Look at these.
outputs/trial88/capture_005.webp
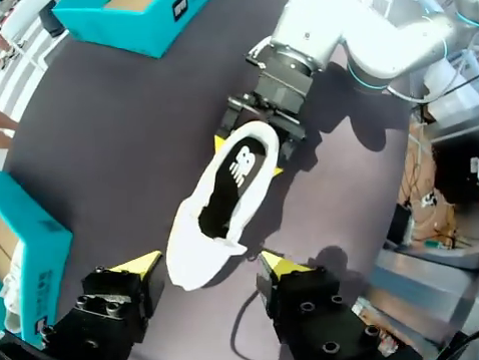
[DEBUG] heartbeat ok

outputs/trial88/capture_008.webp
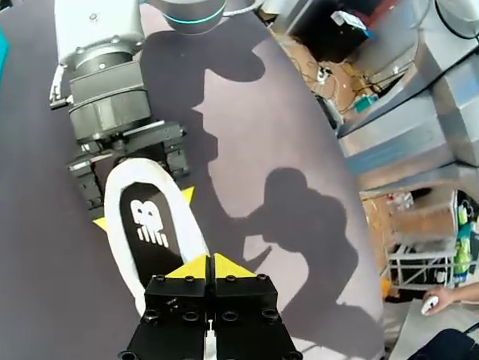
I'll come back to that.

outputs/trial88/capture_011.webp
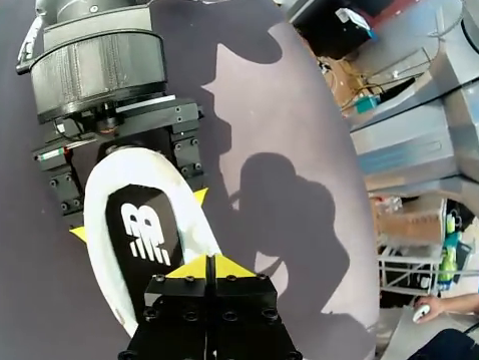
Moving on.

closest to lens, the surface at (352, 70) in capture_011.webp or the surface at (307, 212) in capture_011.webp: the surface at (307, 212) in capture_011.webp
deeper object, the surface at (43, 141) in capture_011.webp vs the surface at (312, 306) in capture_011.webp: the surface at (312, 306) in capture_011.webp
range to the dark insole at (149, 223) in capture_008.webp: 215 mm
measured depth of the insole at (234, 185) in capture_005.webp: 338 mm
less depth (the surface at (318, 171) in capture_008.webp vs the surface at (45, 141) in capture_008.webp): the surface at (45, 141) in capture_008.webp
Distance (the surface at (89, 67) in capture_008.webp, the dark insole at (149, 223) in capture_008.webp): 174 mm
